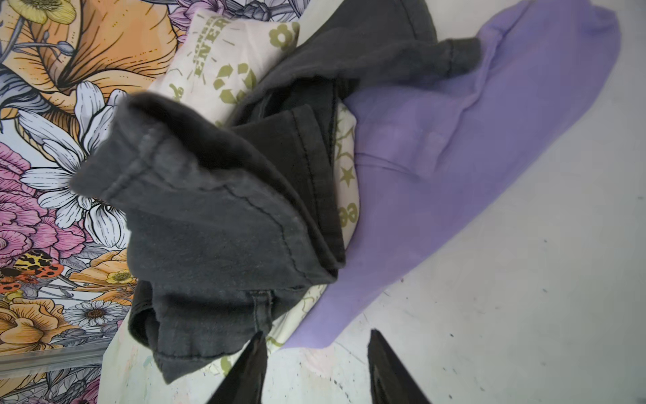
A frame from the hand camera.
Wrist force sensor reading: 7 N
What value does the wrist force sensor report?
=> 7 N
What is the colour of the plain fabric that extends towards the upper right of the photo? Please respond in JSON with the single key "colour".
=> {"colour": "purple"}
what depth is pixel <281, 233> at
In cm, please.
=> 10.3 cm
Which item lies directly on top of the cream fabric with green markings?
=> The dark grey cloth
how far away is pixel <522, 119> from the camera in this shot
In cm, please.
=> 11.3 cm
Does pixel <237, 387> or pixel <577, 248> sit farther from the camera?
=> pixel <577, 248>
is the cloth at pixel <455, 140> behind pixel <294, 296> depth-wise
(yes/no)
=> no
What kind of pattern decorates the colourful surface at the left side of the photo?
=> A floral pattern
